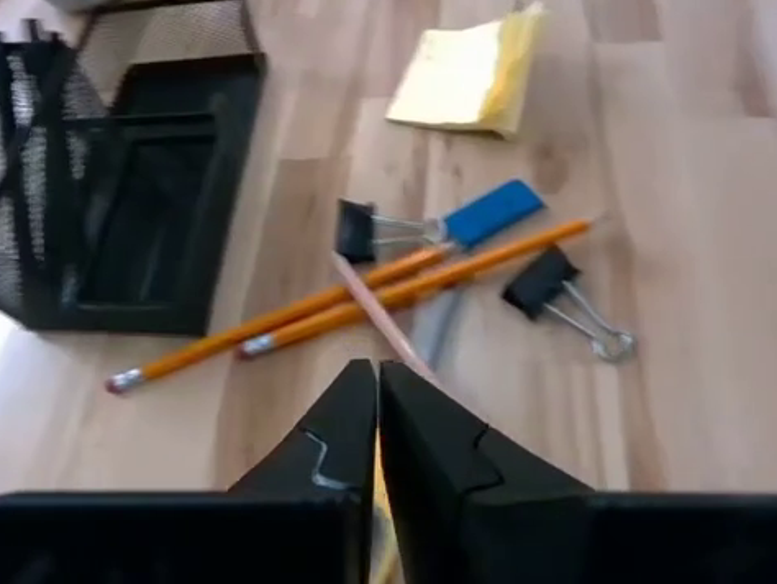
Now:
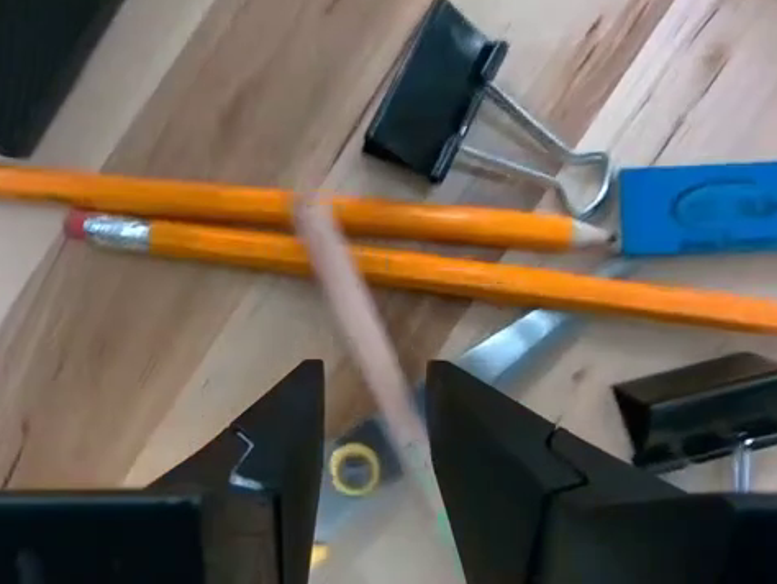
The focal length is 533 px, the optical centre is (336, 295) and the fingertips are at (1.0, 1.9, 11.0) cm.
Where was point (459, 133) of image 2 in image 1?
[373, 238]
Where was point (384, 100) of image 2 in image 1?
[339, 239]
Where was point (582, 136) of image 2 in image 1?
[423, 217]
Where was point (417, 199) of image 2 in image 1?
[371, 271]
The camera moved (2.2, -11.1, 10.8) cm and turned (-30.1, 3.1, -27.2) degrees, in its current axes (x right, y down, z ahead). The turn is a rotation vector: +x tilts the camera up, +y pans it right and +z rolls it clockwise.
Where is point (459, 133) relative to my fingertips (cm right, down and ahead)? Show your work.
Same point in image 1: (373, 238)
Lens distortion: small
Without the rotation = (373, 238) rotated by (30.1, -3.1, 27.2) degrees = (452, -57)
Parallax in y = -57 - 133 = -190 px
Pixels from centre = -57 - 295 = -352 px
Depth = (focal length * move down - pixels from centre * move ahead) / parallax = (533 * (-11.1) - (-352) * 10.8) / (-190) = (-5916.3 - (-3801.6)) / (-190) = -2114.7 / (-190) = 11.1 cm
Right of the camera = (x - centre x) * depth / focal length = (459 - 336) * 11.1 / 533 = 2.6 cm
Down from the camera = (y - centre y) * depth / focal length = (133 - 295) * 11.1 / 533 = -3.4 cm
From the fingertips = (right, down, depth) - fingertips = (2.6, -3.4, 11.1) - (1.0, 1.9, 11.0) = (1.6, -5.3, 0.1) cm
Would closing now pinch that exact spot? no
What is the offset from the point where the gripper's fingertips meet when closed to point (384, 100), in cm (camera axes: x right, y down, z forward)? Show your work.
Same point in image 1: (339, 239)
Lens distortion: small
Without the rotation = (339, 239) rotated by (30.1, -3.1, 27.2) degrees = (416, -78)
Parallax in y = -78 - 100 = -178 px
Pixels from centre = -78 - 295 = -373 px
Depth = (focal length * move down - pixels from centre * move ahead) / parallax = (533 * (-11.1) - (-373) * 10.8) / (-178) = (-5916.3 - (-4028.4)) / (-178) = -1887.9 / (-178) = 10.6 cm
Right of the camera = (x - centre x) * depth / focal length = (384 - 336) * 10.6 / 533 = 1.0 cm
Down from the camera = (y - centre y) * depth / focal length = (100 - 295) * 10.6 / 533 = -3.9 cm
From the fingertips = (right, down, depth) - fingertips = (1.0, -3.9, 10.6) - (1.0, 1.9, 11.0) = (0.0, -5.8, -0.4) cm
Would closing now pinch that exact spot? no
